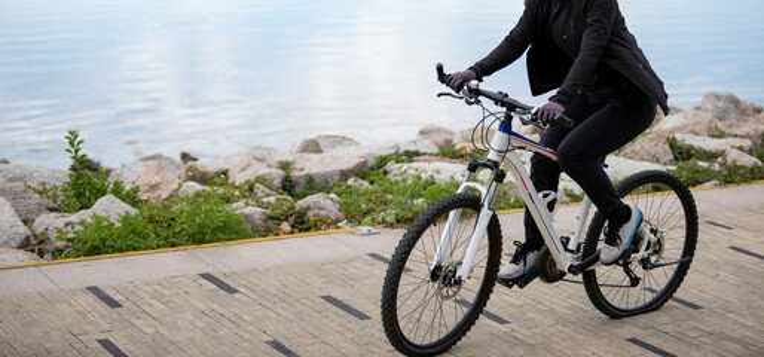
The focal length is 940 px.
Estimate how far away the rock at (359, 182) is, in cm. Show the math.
Edges: (347, 180), (372, 187)
Actual size ≈ 23.0 cm
Apparent size = √((372 − 347)² + (187 − 180)²) = 26 px
Depth = focal length × actual size / apparent size = 940 × 23.0 / 26 = 831.5 cm
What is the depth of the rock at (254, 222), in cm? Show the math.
Edges: (236, 210), (276, 231)
Actual size ≈ 32.4 cm
Apparent size = √((276 − 236)² + (231 − 210)²) = 45 px
Depth = focal length × actual size / apparent size = 940 × 32.4 / 45 = 676.8 cm
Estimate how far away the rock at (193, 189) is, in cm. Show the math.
Edges: (179, 196), (207, 186)
Actual size ≈ 25.7 cm
Apparent size = √((207 − 179)² + (196 − 186)²) = 30 px
Depth = focal length × actual size / apparent size = 940 × 25.7 / 30 = 805.3 cm
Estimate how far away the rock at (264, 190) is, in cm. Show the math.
Edges: (252, 187), (276, 195)
Actual size ≈ 21.0 cm
Apparent size = √((276 − 252)² + (195 − 187)²) = 25 px
Depth = focal length × actual size / apparent size = 940 × 21.0 / 25 = 789.6 cm
